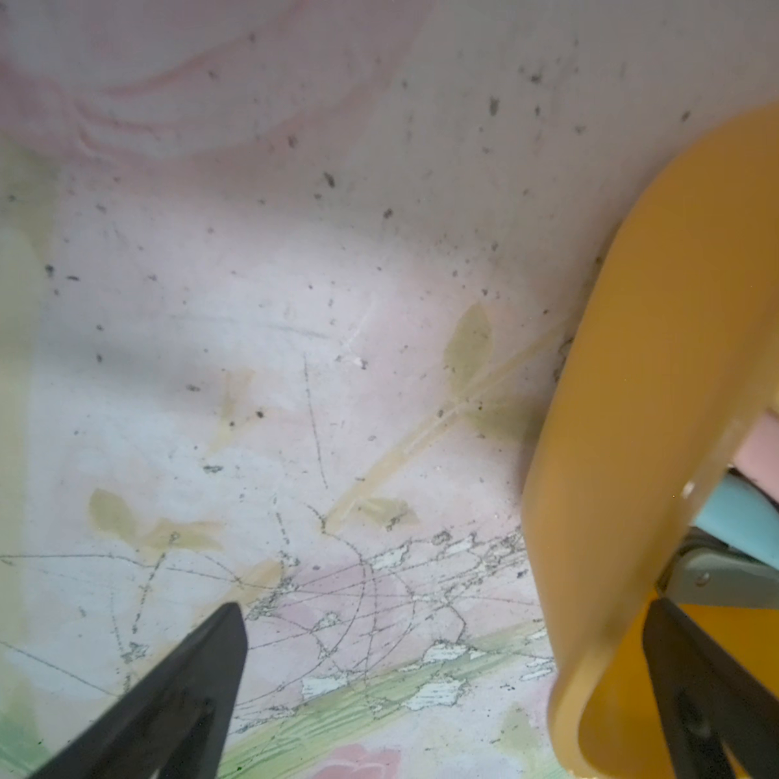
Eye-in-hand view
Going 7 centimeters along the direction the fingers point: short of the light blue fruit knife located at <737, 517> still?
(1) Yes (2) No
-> 2
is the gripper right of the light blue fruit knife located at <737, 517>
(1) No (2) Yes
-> 1
